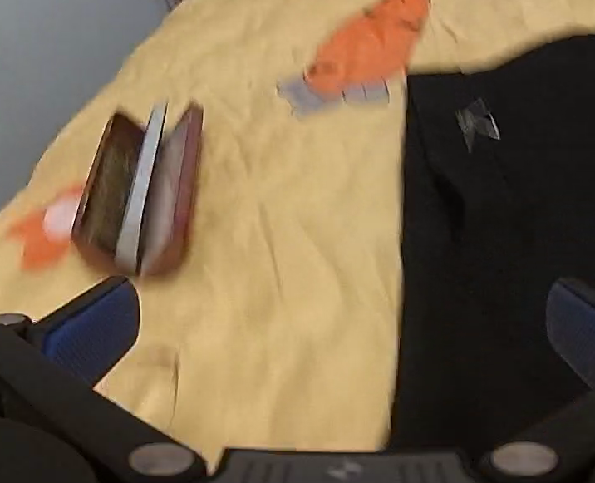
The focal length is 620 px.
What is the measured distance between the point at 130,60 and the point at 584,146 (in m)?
0.46

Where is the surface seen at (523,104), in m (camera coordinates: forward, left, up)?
(0.371, -0.145, 0.085)

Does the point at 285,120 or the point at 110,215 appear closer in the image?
the point at 110,215

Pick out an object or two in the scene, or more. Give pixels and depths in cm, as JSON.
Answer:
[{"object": "small grey logo", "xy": [479, 126], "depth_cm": 36.6}, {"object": "yellow bedsheet", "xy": [271, 270], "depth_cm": 35.3}, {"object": "reddish-brown case", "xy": [180, 192], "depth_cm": 37.8}]

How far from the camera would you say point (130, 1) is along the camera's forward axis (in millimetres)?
1083

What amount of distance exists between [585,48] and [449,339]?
0.26 metres

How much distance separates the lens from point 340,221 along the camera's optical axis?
0.37 m

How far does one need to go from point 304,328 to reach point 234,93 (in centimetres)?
26.1

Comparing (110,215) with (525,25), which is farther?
(525,25)

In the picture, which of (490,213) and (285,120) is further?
(285,120)

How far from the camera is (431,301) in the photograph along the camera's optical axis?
0.933 ft

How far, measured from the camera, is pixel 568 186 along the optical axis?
12.19 inches

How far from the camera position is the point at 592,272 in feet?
0.88

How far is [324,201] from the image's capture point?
0.39 meters

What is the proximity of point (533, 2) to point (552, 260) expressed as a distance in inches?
13.03

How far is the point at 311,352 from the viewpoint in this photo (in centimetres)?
30.6

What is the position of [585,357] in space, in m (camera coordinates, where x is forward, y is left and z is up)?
(0.115, -0.058, -0.026)

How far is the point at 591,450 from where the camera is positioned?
0.06 m
